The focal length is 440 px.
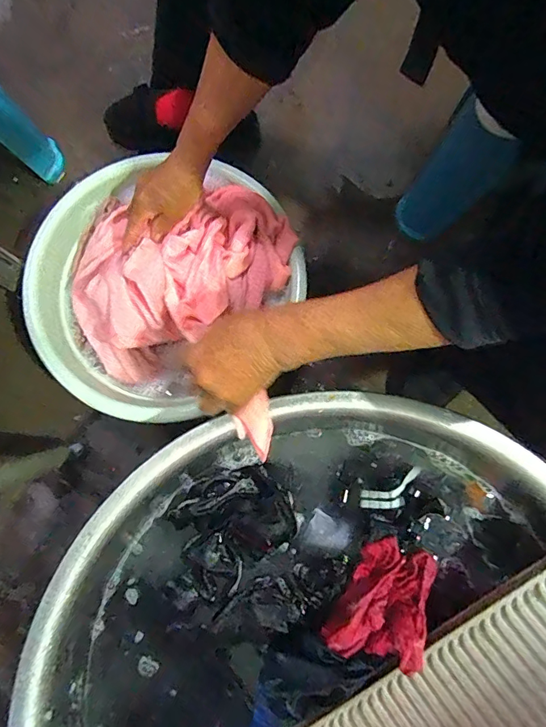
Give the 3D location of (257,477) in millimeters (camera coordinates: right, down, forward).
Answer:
(-19, 141, 548)

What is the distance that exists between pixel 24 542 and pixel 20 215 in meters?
0.549

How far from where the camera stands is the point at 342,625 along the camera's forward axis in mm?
478

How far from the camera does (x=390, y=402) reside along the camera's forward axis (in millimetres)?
486

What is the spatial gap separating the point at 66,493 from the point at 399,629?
489 mm

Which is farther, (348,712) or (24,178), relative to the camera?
(24,178)

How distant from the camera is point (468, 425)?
0.481 m

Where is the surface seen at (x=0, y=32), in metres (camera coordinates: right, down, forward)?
(-0.491, -0.597, 0.797)

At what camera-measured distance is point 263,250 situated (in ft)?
1.937

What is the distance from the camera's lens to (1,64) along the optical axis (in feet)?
2.667

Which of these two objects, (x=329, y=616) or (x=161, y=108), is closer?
(x=329, y=616)

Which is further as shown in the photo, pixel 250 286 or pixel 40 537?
pixel 40 537

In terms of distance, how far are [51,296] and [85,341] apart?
7.5 centimetres

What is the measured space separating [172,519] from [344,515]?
21.1 cm

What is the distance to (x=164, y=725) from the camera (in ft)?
1.692

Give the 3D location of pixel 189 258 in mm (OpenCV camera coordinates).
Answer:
(-104, -131, 553)

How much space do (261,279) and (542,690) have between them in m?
0.541

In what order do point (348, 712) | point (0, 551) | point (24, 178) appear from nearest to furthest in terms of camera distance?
1. point (348, 712)
2. point (0, 551)
3. point (24, 178)

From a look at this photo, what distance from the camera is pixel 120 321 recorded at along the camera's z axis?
21.13 inches

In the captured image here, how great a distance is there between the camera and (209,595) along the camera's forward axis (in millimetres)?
525

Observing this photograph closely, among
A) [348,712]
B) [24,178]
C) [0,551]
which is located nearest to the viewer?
[348,712]

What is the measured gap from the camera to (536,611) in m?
0.442

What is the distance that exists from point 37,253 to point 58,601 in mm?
428
